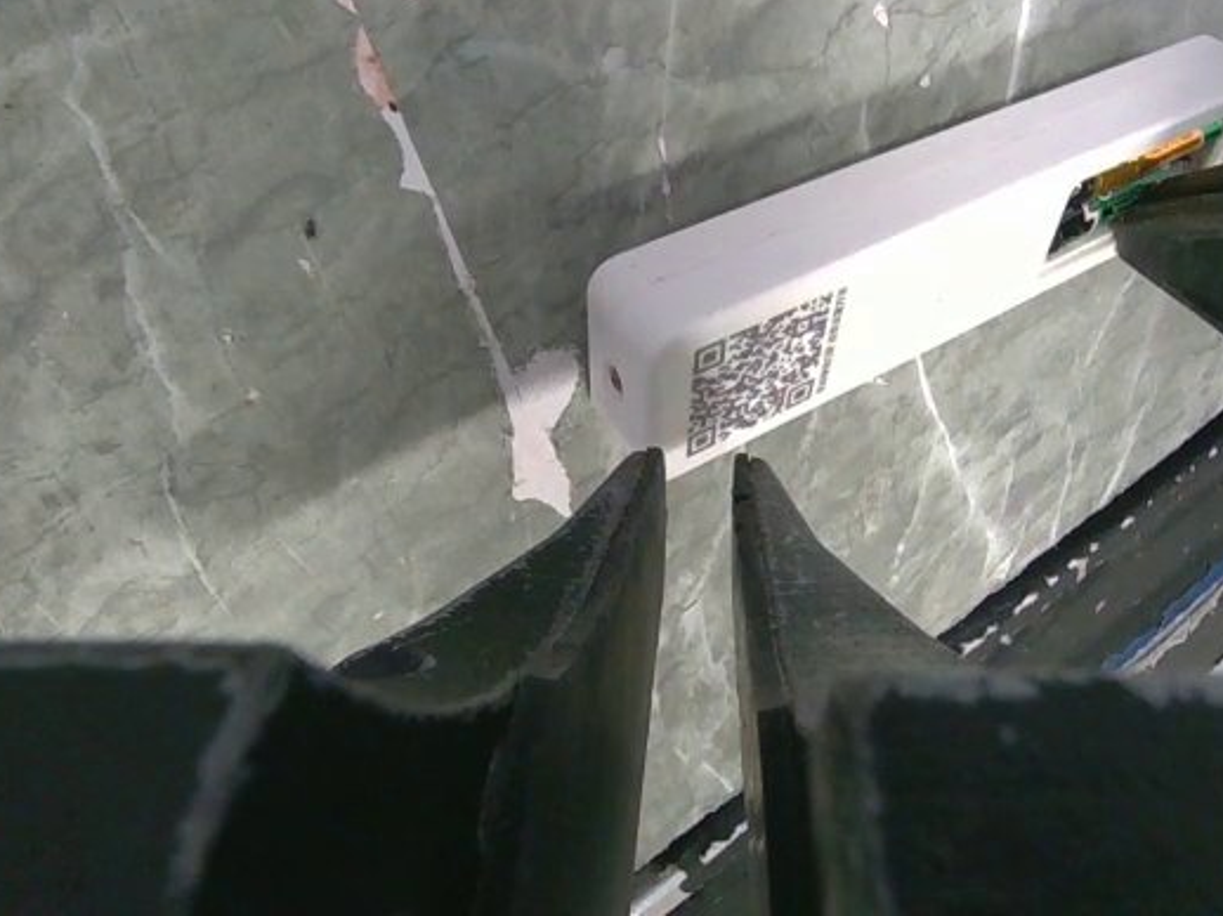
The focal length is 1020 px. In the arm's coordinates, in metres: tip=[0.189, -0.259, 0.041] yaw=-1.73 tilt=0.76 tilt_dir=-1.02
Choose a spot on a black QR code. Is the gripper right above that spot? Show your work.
Black QR code: at (768, 357)
Spot straight below the gripper: (608, 407)
Gap right in the picture ≈ 0.017 m
Gap up in the picture ≈ 0.012 m
Picture right, in the arm's axes = (cos(yaw), sin(yaw)) = (cos(-1.73), sin(-1.73)) = (-0.159, -0.987)
Picture up, in the arm's axes = (-sin(yaw), cos(yaw)) = (0.987, -0.159)
Move = gap right × picture right + gap up × picture up = 0.017 × (-0.159, -0.987) + 0.012 × (0.987, -0.159) = (0.009, -0.019) m
Goal = tip + move = (0.189, -0.259) + (0.009, -0.019) = (0.198, -0.278) m
Length of the move = √(0.009² + (-0.019)²) = 0.021 m
Lined up (within 0.02 m)? 0.021 ≥ 0.02, so no
